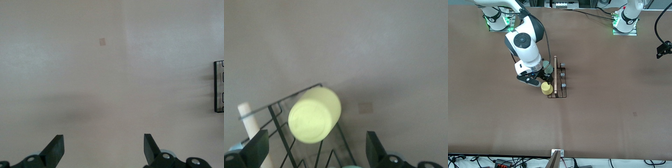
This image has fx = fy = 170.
(1) how far forward must the claw go to be level with the wooden rod @ (x=251, y=124)
Report lengths in centimeters. Format: JSON
Solution: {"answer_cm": 2.7}
(2) The wooden rod @ (x=251, y=124), relative to the gripper: left side or right side? Format: JSON
Solution: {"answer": "left"}
(3) In this image, how far are the gripper's fingertips from the yellow cup @ (x=314, y=114)? Report lengths in centimeters. Format: JSON
Solution: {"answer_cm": 4.1}
